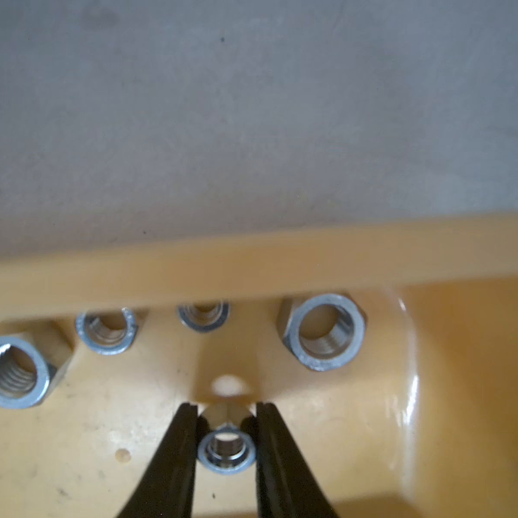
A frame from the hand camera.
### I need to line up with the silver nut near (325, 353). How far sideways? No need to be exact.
About 3 cm right, I think.

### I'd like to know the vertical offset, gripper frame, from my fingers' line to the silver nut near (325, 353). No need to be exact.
That's 2 cm up, gripper frame.

